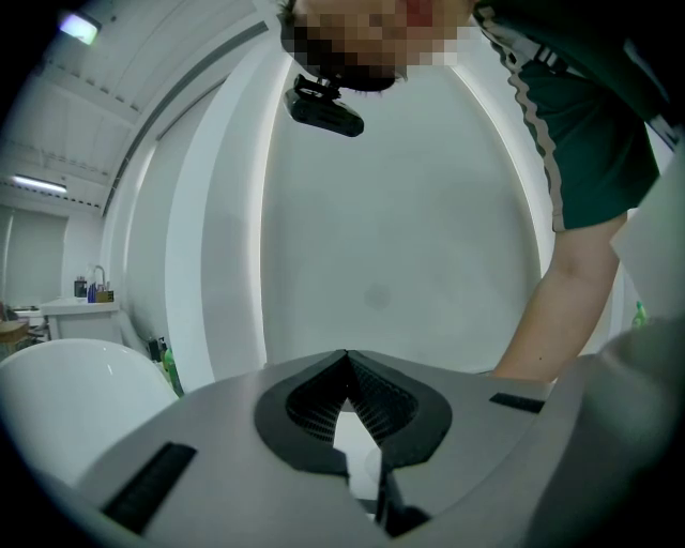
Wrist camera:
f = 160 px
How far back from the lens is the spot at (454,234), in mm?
320 mm
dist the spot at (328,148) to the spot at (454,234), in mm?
406 mm
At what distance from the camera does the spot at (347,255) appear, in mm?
381 mm
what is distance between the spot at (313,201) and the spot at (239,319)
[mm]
357 mm
